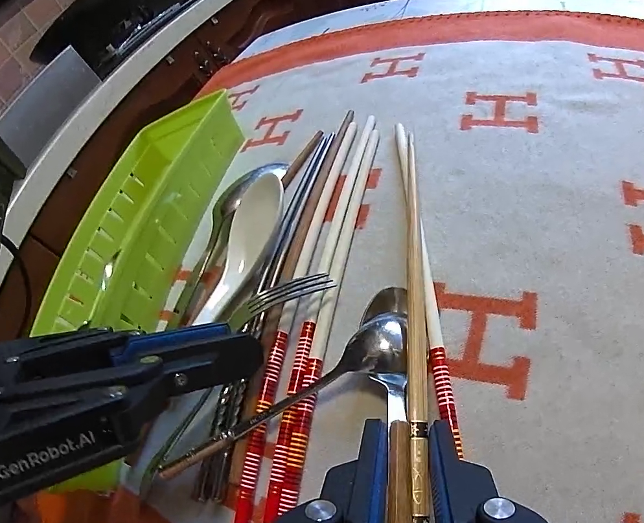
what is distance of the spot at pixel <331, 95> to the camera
304 mm
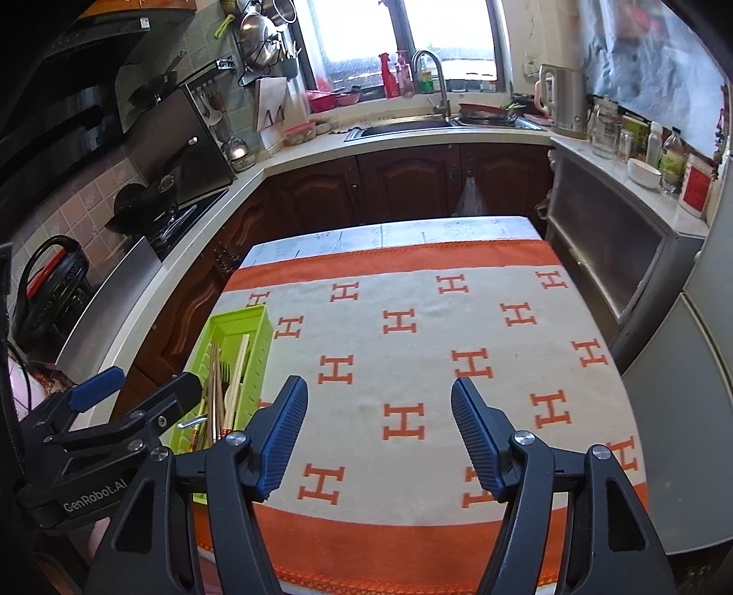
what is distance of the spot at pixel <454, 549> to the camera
192 mm
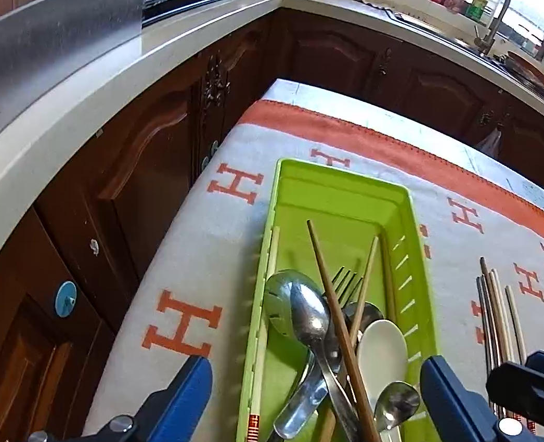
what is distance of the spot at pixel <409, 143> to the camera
430 mm
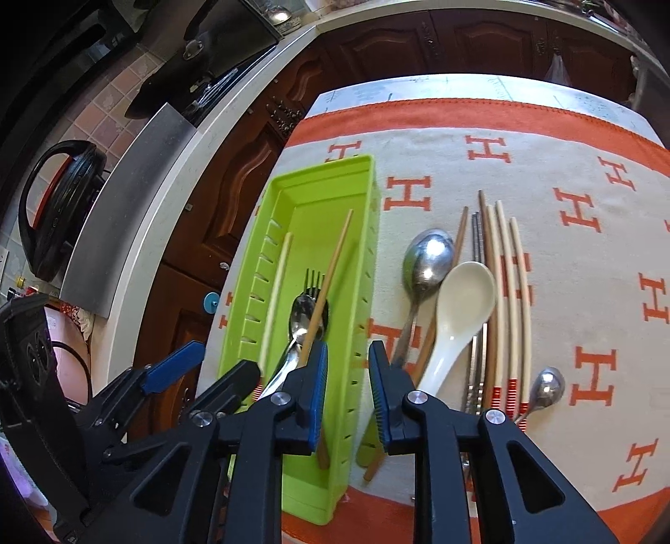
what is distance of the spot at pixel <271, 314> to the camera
241 mm
